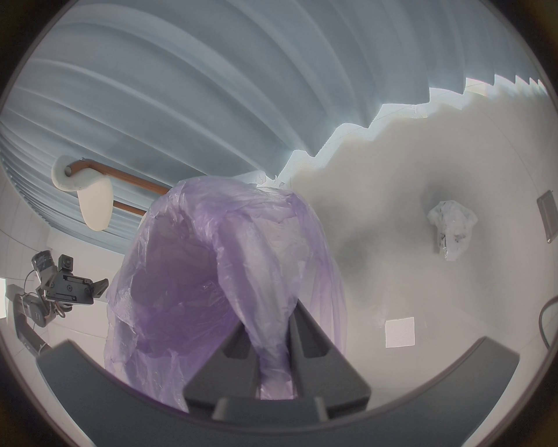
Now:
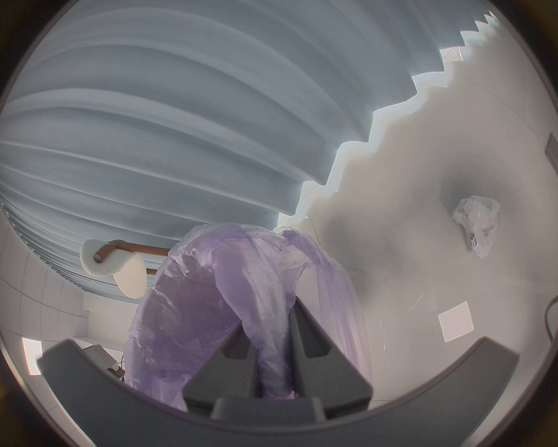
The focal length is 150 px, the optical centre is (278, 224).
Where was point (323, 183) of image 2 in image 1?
[313, 155]
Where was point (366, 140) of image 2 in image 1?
[366, 126]
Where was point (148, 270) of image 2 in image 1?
[116, 201]
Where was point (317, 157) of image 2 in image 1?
[314, 127]
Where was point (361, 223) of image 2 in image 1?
[338, 201]
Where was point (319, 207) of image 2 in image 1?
[302, 177]
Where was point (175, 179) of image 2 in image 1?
[166, 109]
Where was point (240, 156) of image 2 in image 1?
[239, 103]
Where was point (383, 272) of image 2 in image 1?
[346, 251]
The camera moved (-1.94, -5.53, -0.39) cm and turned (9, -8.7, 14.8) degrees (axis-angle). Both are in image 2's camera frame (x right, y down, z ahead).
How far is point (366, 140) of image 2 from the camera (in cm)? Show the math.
In image 1: (366, 126)
Lens distortion: too large to triangulate
Estimated depth ≈ 41.0 cm
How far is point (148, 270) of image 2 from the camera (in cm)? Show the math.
In image 1: (116, 201)
Lens distortion: too large to triangulate
Estimated depth ≈ 55.7 cm
